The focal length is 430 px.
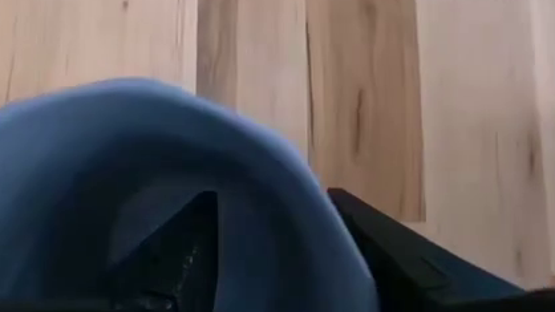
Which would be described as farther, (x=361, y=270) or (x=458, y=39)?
(x=458, y=39)

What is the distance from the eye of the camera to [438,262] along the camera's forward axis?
72 millimetres

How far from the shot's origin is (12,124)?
0.240 ft

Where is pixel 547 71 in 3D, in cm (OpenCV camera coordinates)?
(10.3, -3.3, 17.4)

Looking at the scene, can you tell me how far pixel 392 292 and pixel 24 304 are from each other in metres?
0.06

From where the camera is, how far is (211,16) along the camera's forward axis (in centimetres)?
17.2

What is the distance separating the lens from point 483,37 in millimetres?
174

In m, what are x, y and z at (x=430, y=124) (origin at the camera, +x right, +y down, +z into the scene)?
(0.058, -0.012, 0.171)

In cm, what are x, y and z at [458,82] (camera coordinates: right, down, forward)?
(7.0, -2.9, 17.3)

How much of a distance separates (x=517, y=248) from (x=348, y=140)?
73 millimetres

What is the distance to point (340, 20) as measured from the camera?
0.17 metres

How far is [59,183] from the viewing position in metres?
0.10

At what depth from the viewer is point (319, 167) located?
169 mm

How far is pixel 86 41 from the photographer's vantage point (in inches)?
6.65

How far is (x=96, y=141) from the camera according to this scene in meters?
0.09

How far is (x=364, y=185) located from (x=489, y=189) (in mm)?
46

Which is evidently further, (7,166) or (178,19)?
(178,19)

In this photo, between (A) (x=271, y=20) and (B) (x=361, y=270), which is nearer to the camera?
(B) (x=361, y=270)

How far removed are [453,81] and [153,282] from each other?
14.8 centimetres

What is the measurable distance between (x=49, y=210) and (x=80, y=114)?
1.33 inches

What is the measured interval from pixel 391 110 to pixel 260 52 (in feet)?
0.18
